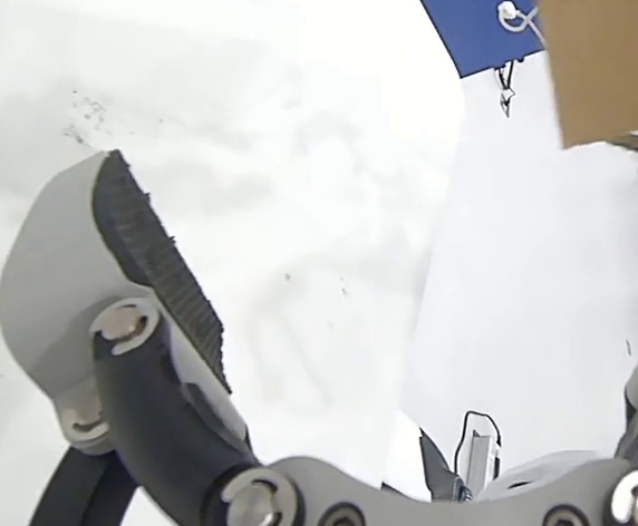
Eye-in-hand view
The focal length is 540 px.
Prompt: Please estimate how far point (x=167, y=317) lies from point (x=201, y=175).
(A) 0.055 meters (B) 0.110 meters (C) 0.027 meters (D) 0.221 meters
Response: (D)

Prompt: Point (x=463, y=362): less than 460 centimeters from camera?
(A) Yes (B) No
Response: (A)

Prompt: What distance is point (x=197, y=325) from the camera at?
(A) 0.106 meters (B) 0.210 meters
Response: (A)

